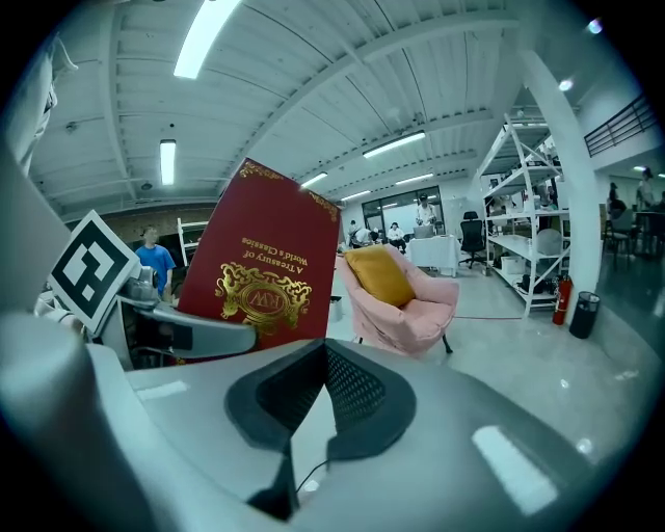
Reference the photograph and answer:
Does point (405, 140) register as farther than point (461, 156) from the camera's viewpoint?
No

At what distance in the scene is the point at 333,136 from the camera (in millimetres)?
2573

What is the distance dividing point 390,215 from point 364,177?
188.0 cm

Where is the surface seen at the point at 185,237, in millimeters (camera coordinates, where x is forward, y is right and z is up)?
(2780, -3296, 577)

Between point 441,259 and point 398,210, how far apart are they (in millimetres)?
3776

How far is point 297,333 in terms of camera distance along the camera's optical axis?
0.566 ft

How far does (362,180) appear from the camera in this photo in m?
5.196

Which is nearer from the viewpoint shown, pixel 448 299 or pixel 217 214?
pixel 217 214

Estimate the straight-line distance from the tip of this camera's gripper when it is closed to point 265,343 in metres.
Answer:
0.083

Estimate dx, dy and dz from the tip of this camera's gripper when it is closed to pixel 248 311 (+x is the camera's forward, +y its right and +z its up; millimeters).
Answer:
(45, -80, 2)

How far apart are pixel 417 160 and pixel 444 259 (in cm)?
335.8

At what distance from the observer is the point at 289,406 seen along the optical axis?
65 millimetres

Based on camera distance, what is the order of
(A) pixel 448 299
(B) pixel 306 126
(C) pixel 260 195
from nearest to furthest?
(C) pixel 260 195
(A) pixel 448 299
(B) pixel 306 126

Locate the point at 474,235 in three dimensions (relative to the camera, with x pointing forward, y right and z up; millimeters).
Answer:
(2907, 3394, 650)

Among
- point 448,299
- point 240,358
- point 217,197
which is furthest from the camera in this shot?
point 217,197

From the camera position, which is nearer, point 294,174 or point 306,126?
point 306,126

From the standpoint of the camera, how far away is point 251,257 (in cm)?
16.3

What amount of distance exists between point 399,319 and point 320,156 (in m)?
3.827

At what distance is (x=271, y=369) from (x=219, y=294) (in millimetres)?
113

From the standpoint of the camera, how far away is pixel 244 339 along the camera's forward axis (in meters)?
0.131

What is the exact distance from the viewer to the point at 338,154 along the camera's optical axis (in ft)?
10.762

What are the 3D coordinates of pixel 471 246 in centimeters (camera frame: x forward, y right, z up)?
(290.1, 325.3, 37.2)

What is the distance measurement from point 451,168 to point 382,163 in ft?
9.453

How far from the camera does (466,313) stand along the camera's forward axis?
4.655 feet

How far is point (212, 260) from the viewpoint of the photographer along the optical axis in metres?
0.139

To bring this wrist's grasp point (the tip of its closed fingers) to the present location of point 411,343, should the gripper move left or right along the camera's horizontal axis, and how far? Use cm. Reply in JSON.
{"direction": "right", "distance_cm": 41.9}

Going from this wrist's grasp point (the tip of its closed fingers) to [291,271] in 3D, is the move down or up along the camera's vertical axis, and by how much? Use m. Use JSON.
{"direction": "up", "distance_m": 0.042}
